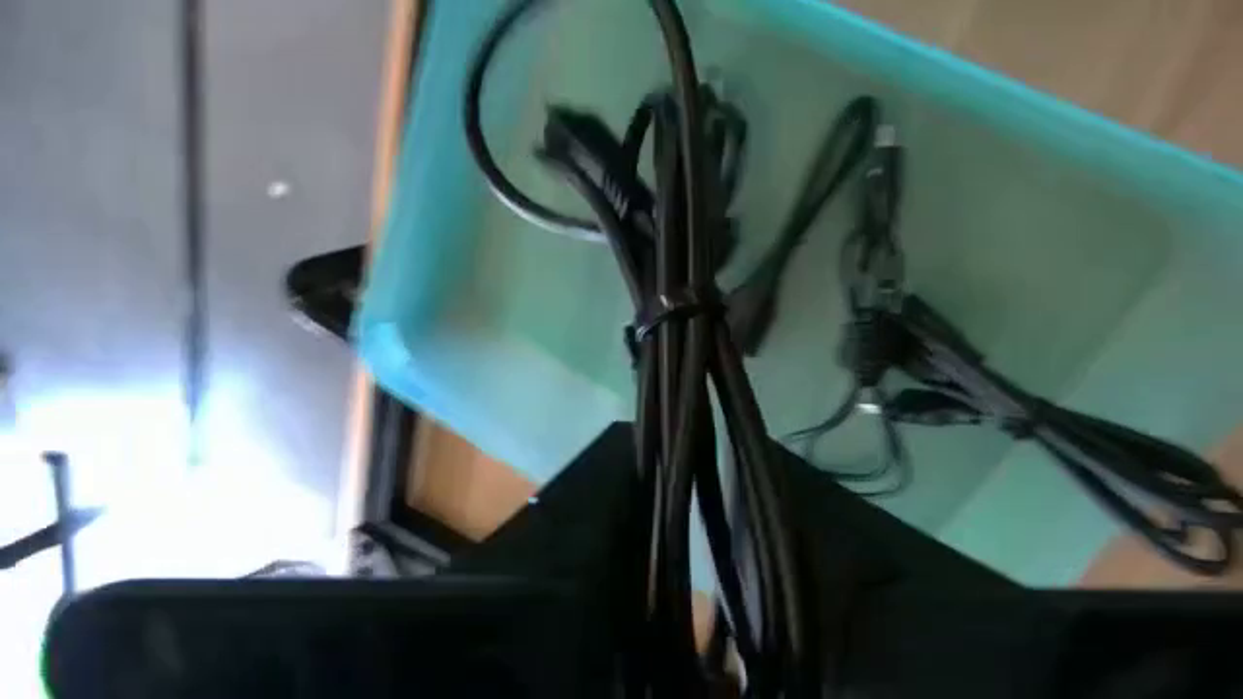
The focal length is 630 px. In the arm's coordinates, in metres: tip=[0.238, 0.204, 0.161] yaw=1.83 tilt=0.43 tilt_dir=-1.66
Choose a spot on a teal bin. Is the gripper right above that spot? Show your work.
Teal bin: pixel (1073, 239)
Going straight down, the gripper lands at: (809, 327)
Error right in the image ≈ 0.086 m
Error up in the image ≈ 0.036 m
Image right, in the arm's axes = (cos(yaw), sin(yaw)) = (cos(1.83), sin(1.83)) = (-0.256, 0.967)
Image up, in the arm's axes = (-sin(yaw), cos(yaw)) = (-0.967, -0.256)
Move = error right · image right + error up · image up = 0.086 · (-0.256, 0.967) + 0.036 · (-0.967, -0.256) = (-0.057, 0.074) m
New position = tip + move = (0.238, 0.204) + (-0.057, 0.074) = (0.181, 0.278) m
Distance to move = √((-0.057)² + 0.074²) = 0.093 m
Lined up (within 0.02 m)? 0.093 ≥ 0.02, so no
